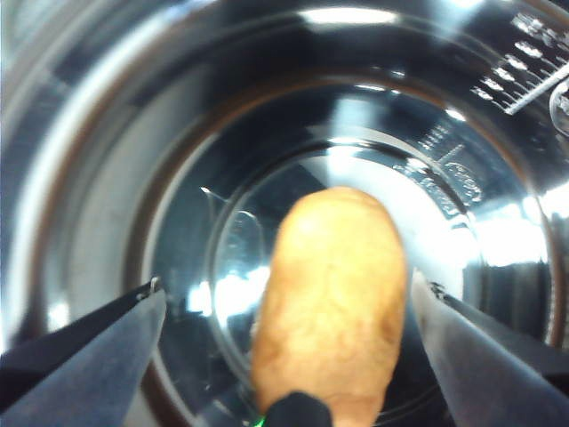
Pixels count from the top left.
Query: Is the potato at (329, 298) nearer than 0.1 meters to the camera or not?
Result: No.
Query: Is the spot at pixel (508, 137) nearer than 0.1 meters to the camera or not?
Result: No.
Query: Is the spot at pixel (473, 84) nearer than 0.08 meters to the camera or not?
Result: No.
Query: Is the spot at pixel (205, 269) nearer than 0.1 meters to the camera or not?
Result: No.
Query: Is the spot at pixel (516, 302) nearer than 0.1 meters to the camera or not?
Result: No.
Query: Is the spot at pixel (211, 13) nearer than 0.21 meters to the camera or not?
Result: Yes.
